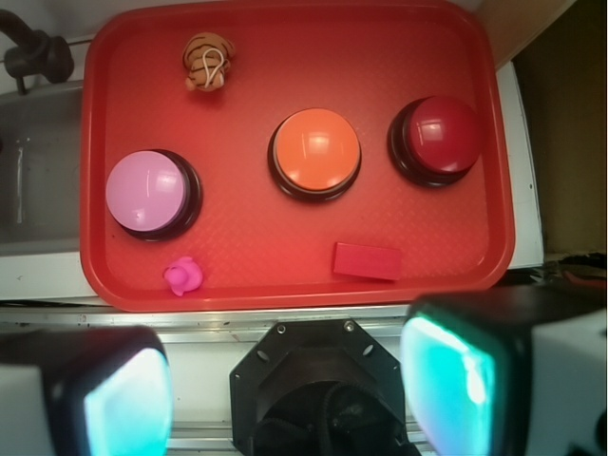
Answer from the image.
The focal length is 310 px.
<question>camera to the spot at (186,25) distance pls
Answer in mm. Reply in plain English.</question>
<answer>Maybe 294 millimetres.</answer>
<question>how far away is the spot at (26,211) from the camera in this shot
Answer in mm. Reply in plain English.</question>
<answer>About 283 millimetres.</answer>
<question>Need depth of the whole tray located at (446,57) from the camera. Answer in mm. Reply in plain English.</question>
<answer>Approximately 297 millimetres.</answer>
